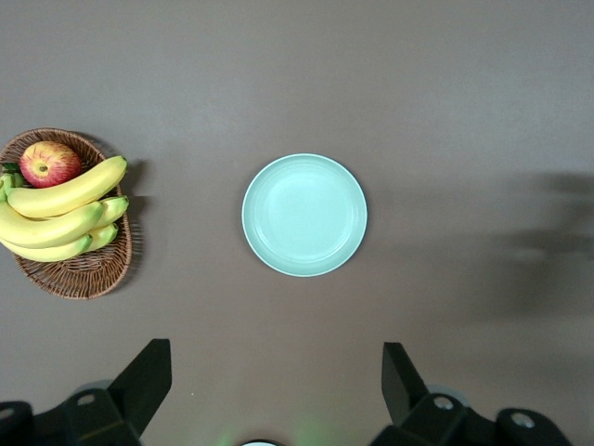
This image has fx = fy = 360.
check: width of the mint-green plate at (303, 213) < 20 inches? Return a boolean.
true
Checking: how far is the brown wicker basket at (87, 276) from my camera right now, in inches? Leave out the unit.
24.3
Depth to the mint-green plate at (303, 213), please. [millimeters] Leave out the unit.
593
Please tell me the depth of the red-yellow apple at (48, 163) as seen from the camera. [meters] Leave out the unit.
0.518
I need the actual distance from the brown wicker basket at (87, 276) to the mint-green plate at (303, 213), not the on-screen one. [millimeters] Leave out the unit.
389
